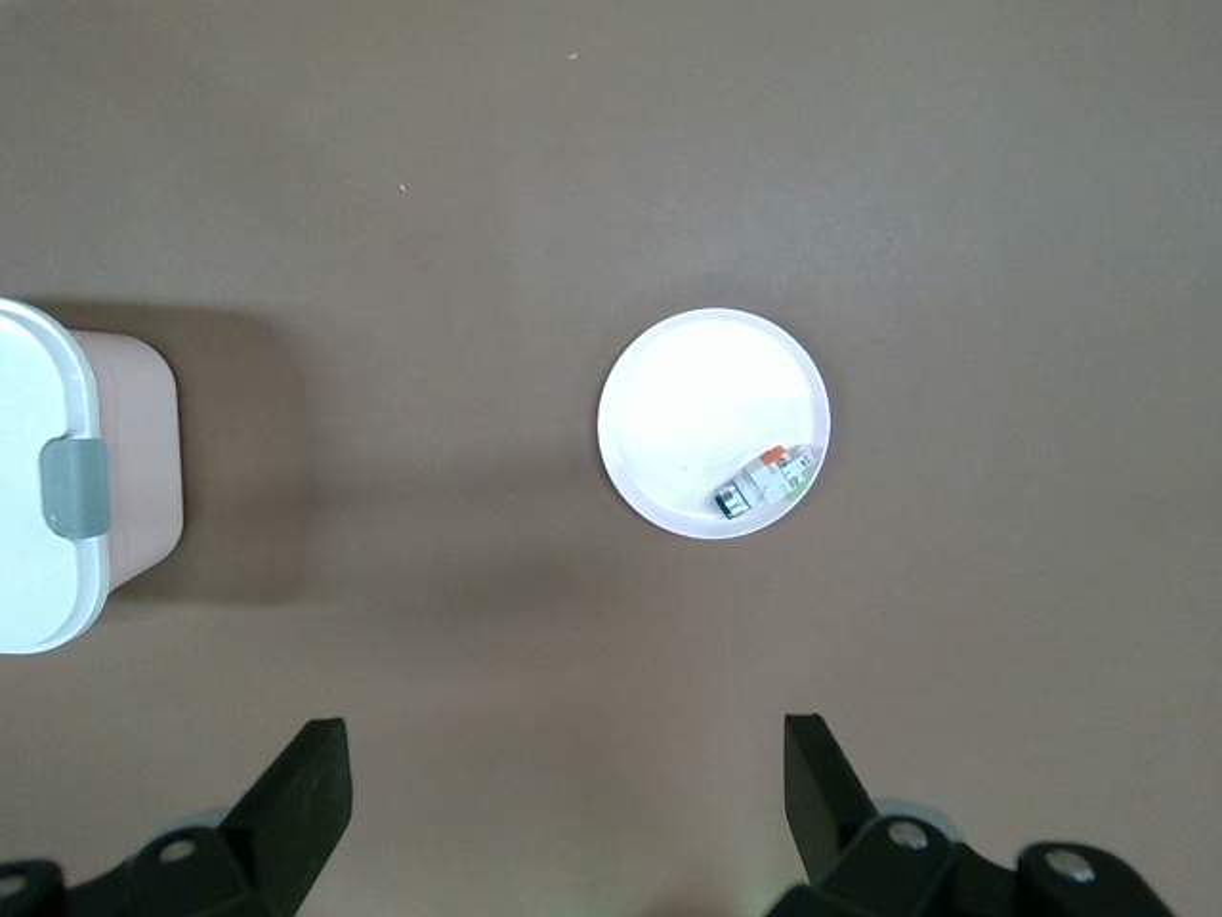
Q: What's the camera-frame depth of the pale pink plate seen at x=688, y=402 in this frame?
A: 0.600 metres
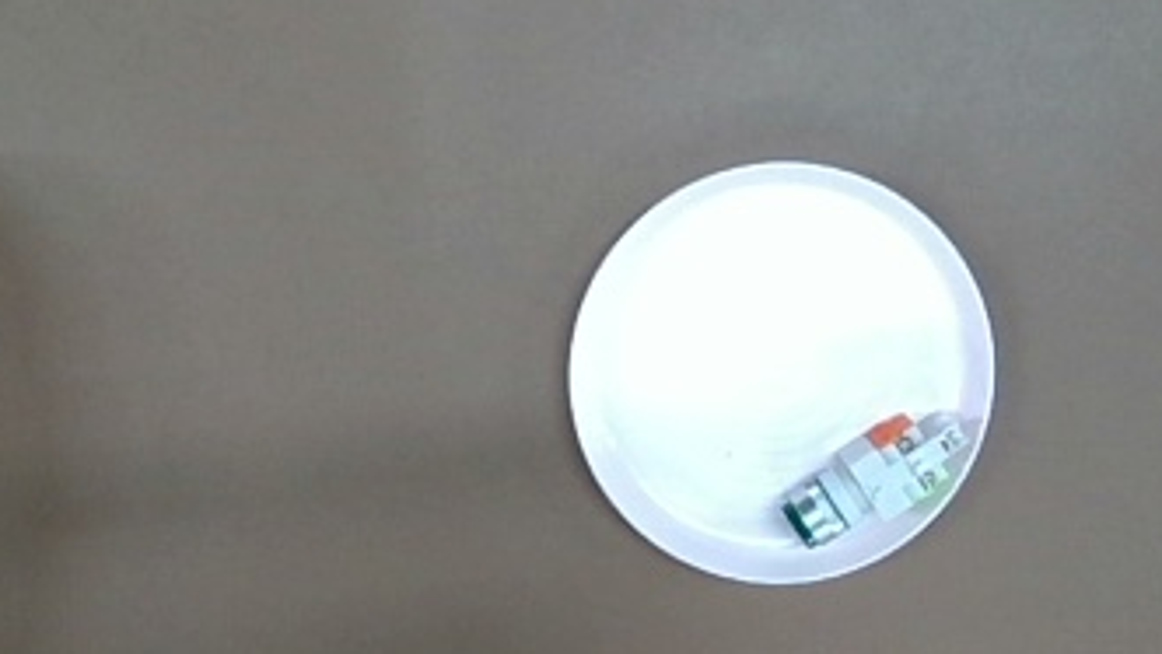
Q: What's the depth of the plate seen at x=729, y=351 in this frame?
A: 0.602 metres
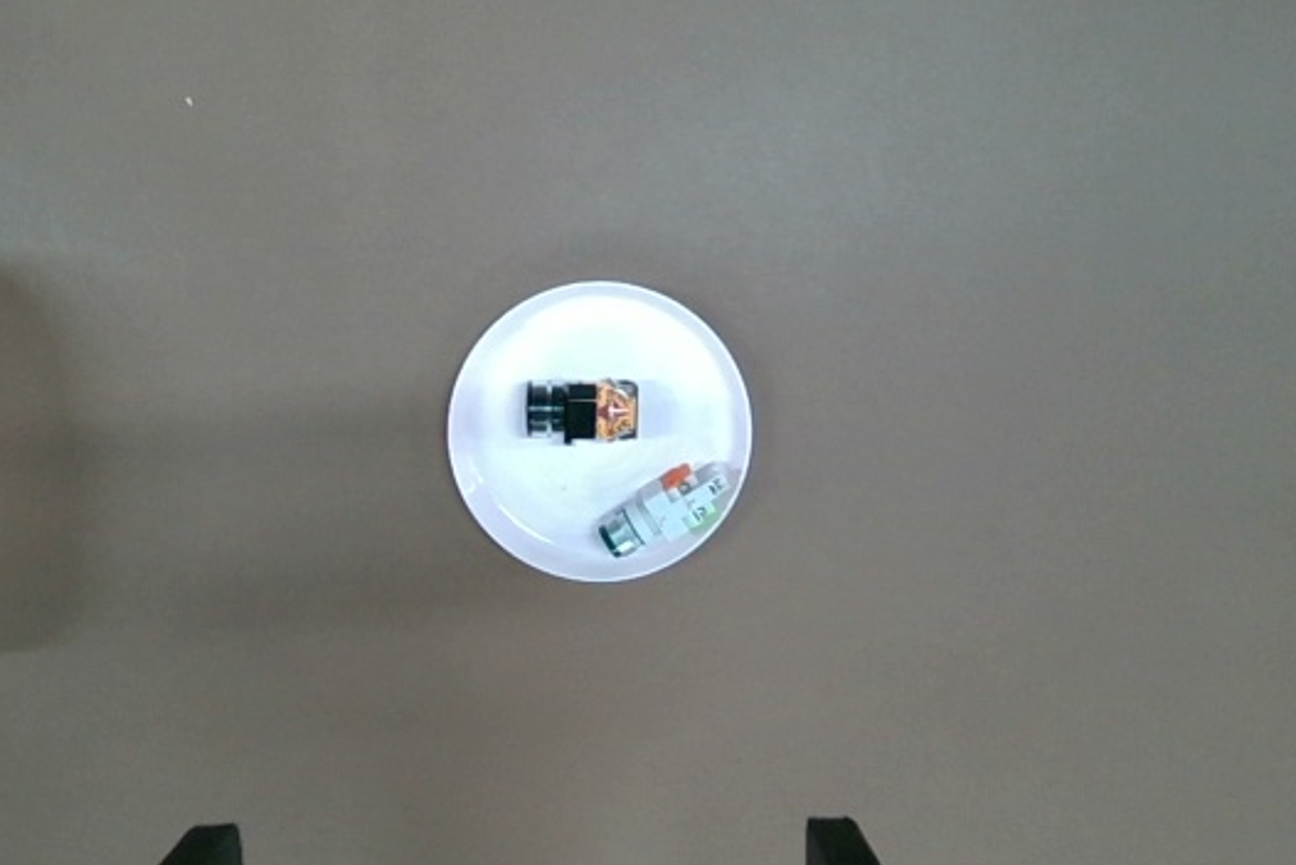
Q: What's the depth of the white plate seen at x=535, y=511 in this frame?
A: 0.605 metres
